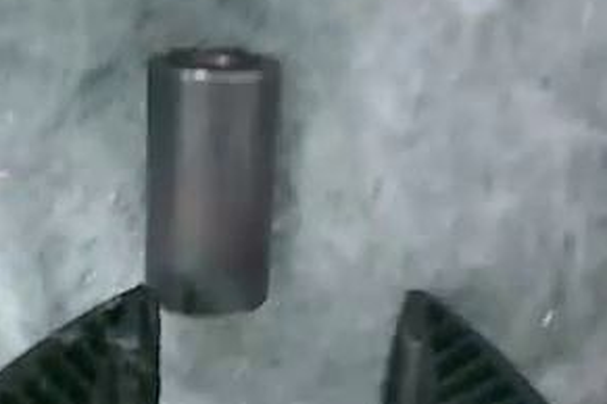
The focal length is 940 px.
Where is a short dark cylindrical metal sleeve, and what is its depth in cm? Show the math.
Position in the image: (213, 180)
Opposite edges: (213, 48), (213, 313)
Span in the image = 313 - 48 = 265 px
Real span ≈ 3.9 cm
Distance = focal length * real span / span in the image = 940 * 3.9 / 265 = 13.8 cm
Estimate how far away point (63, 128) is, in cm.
14.2
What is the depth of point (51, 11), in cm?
13.8
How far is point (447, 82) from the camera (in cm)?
15.1
